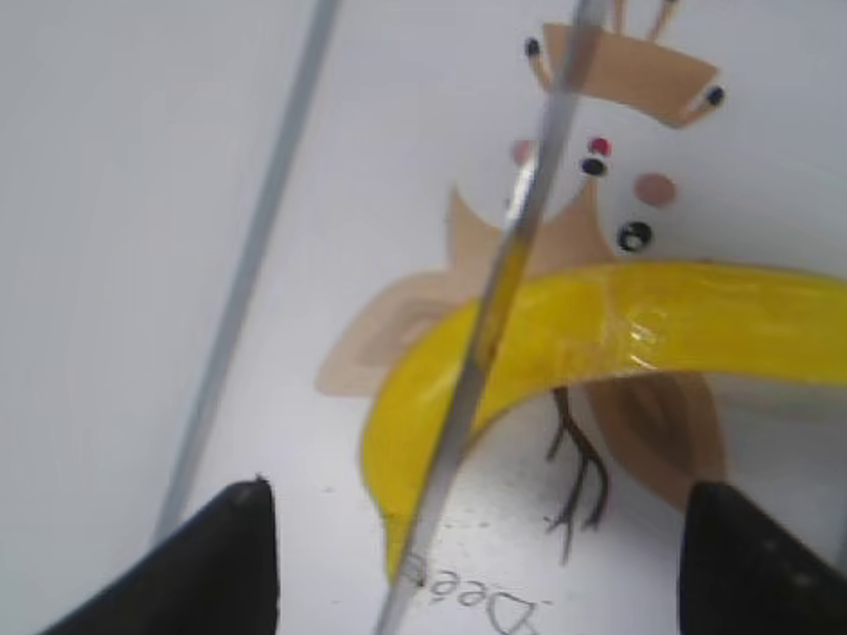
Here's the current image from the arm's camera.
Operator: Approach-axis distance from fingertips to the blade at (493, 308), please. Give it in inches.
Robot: approx. 5.9 in
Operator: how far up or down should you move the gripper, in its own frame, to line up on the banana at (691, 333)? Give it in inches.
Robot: 0.9 in down
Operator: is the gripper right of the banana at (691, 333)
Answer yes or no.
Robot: no
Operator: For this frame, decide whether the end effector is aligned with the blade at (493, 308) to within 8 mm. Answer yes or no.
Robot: no
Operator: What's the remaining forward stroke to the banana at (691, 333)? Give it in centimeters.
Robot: approx. 13.9 cm
